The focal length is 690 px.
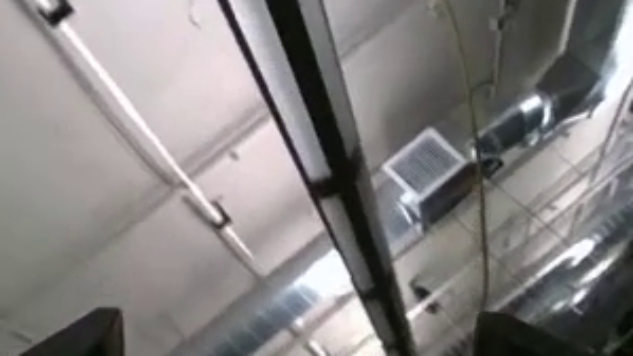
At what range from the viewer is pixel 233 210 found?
3.513 meters

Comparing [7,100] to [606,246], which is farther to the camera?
[606,246]

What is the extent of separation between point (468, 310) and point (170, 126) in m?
3.932

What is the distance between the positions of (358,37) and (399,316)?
1.454 m

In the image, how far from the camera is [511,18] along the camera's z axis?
12.818ft

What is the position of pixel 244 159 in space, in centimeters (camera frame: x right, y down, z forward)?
(-34.9, -8.3, 327.2)

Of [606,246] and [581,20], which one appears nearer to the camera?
[581,20]

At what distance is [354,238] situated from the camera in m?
2.576

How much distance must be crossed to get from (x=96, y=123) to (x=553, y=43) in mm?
3018

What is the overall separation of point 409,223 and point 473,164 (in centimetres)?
47.0

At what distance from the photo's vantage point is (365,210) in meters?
2.440

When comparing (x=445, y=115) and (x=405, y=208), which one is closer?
(x=405, y=208)

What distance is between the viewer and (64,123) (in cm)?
245.4

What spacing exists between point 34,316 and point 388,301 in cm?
169.3

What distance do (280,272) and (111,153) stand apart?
4.459ft

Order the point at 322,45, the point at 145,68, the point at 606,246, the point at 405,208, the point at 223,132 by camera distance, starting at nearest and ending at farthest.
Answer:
the point at 322,45
the point at 145,68
the point at 223,132
the point at 405,208
the point at 606,246

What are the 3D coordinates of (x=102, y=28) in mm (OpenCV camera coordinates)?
(-727, -506, 2292)

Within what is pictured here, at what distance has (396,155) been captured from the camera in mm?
3918

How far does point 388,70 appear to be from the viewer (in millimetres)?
3489

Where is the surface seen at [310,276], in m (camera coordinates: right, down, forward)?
(-0.042, 0.532, 3.696)

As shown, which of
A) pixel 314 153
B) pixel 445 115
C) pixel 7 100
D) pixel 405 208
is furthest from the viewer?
pixel 445 115

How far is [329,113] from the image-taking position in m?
1.852

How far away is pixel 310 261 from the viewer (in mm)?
3726
